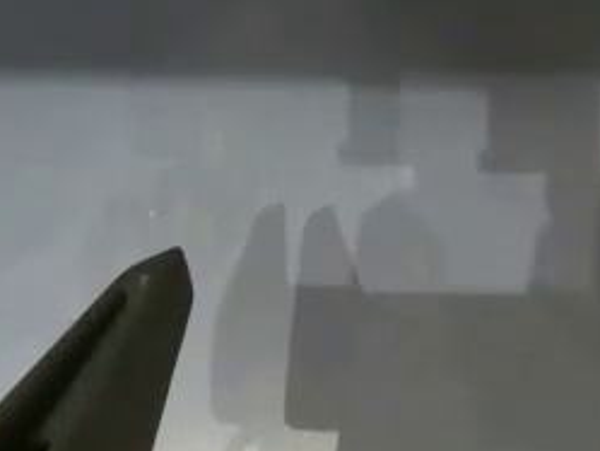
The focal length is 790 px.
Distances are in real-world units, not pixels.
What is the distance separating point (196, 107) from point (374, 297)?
0.068 m

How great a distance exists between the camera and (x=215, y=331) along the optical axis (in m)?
0.196

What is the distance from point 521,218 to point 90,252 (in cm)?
10.7

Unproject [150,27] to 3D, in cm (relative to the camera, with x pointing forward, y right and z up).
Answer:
(22.1, -3.7, 5.1)

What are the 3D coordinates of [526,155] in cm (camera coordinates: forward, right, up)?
(19.0, 5.6, 1.7)

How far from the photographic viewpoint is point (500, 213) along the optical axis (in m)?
0.188

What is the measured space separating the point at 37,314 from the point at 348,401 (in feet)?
0.265

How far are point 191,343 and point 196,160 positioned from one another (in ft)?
0.152

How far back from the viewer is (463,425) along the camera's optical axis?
6.96 inches

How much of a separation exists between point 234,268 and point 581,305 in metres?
0.084

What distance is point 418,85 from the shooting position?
0.659 ft

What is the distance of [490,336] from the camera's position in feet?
0.594

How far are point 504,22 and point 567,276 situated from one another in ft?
0.219

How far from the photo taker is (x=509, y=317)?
0.181m

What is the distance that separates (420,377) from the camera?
182mm

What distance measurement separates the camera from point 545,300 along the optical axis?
180 millimetres

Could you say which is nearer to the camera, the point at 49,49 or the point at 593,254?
the point at 593,254

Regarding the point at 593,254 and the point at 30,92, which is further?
the point at 30,92

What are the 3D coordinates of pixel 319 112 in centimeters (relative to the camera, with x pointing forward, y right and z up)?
(20.5, 0.6, 2.8)

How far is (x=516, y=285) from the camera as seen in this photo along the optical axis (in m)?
0.182
